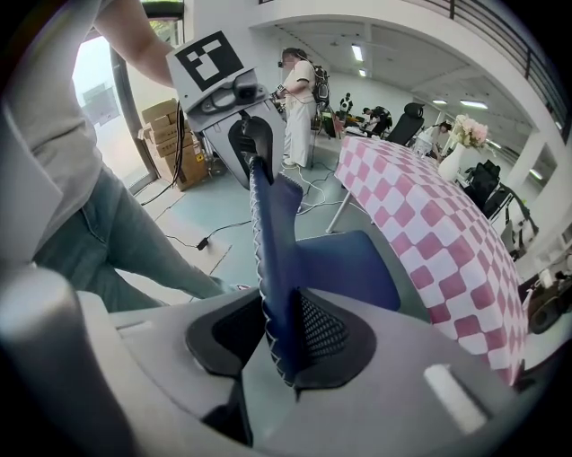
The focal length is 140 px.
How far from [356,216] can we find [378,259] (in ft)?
2.650

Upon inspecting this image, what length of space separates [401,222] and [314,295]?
1.662 feet

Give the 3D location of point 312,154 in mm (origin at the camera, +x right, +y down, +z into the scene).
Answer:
(494, -1340, 2247)

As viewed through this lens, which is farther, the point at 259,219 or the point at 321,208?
the point at 321,208

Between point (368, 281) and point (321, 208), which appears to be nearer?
point (368, 281)

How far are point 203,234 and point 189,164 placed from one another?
3.198 ft

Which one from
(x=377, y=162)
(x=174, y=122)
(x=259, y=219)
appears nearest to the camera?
(x=259, y=219)

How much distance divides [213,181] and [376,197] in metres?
1.731

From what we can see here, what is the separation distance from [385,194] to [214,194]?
5.040 ft

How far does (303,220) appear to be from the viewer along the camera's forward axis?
3.947ft

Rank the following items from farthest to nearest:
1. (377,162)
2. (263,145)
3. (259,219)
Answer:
(377,162)
(263,145)
(259,219)

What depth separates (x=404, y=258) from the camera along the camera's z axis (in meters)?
0.404

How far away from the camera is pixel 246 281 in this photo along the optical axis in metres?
0.836

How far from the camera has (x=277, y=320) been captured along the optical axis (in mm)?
84

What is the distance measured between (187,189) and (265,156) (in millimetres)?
1764

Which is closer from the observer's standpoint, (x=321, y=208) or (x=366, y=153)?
(x=366, y=153)

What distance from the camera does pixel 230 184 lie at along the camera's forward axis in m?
1.506

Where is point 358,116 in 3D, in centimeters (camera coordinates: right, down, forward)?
(303.1, -461.7, 417.9)

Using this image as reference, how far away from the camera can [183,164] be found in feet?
4.130

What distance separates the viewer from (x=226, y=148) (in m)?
0.144

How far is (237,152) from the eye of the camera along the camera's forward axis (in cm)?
15.3

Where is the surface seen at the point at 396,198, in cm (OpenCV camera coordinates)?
(40.4, -10.5, 40.8)

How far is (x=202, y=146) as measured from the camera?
135.2cm
